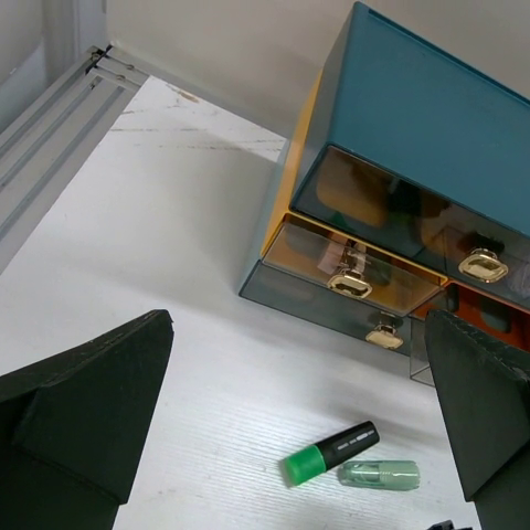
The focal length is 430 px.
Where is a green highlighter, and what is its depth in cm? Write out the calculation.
Pixel: (339, 447)
Edge pixels: (324, 438), (337, 465)
Span in the image = sqrt((337 - 324)**2 + (465 - 438)**2) = 30 px
True span ~ 2.7 cm
Distance = focal length * true span / span in the image = 430 * 2.7 / 30 = 38.7 cm
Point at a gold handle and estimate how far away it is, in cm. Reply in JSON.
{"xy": [481, 264], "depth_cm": 35.4}
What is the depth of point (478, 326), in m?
0.48
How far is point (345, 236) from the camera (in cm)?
36.9
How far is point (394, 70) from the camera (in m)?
0.39
